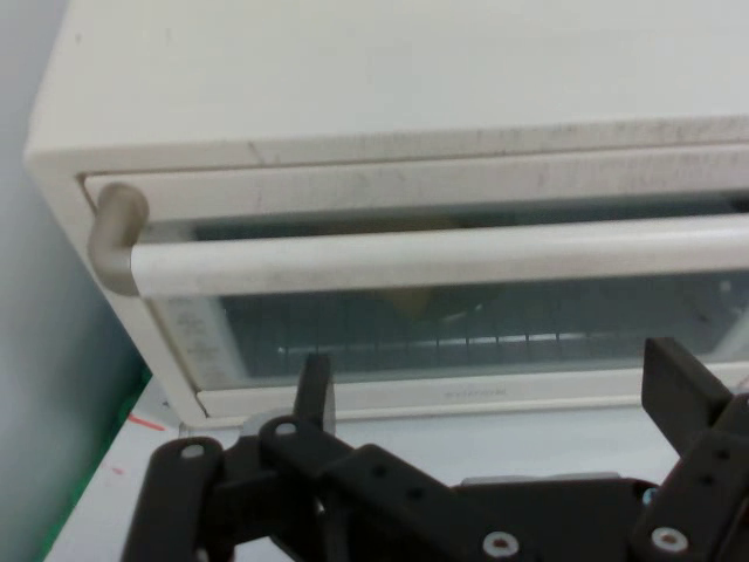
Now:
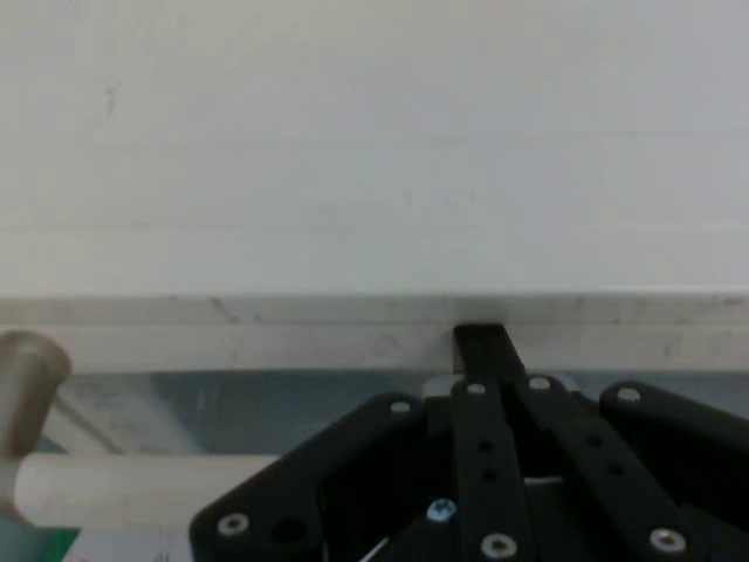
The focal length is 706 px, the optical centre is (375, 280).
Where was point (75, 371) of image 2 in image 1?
[151, 217]
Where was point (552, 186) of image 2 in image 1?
[460, 72]
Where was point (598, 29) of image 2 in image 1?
out of view
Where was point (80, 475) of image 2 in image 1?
[172, 250]
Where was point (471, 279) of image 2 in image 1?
[411, 124]
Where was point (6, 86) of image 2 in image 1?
[94, 32]
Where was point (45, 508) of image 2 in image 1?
[149, 272]
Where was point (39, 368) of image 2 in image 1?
[131, 205]
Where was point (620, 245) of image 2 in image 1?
[503, 101]
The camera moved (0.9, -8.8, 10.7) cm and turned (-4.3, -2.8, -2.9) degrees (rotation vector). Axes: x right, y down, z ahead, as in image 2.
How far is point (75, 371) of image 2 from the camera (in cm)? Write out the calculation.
In image 1: (151, 217)
Lens distortion: small
Without the rotation = (151, 217) rotated by (4.3, 2.8, 2.9) degrees = (191, 154)
Parallax in y = 154 - 371 = -217 px
Pixels from centre = 154 - 280 = -126 px
Depth = (focal length * move down - pixels from centre * move ahead) / parallax = (706 * (-8.8) - (-126) * 10.7) / (-217) = (-6212.8 - (-1348.2)) / (-217) = -4864.6 / (-217) = 22.4 cm
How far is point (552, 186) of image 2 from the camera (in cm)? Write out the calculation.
In image 1: (460, 72)
Lens distortion: small
Without the rotation = (460, 72) rotated by (4.3, 2.8, 2.9) degrees = (510, 17)
Parallax in y = 17 - 186 = -169 px
Pixels from centre = 17 - 280 = -263 px
Depth = (focal length * move down - pixels from centre * move ahead) / parallax = (706 * (-8.8) - (-263) * 10.7) / (-169) = (-6212.8 - (-2814.1)) / (-169) = -3398.7 / (-169) = 20.1 cm
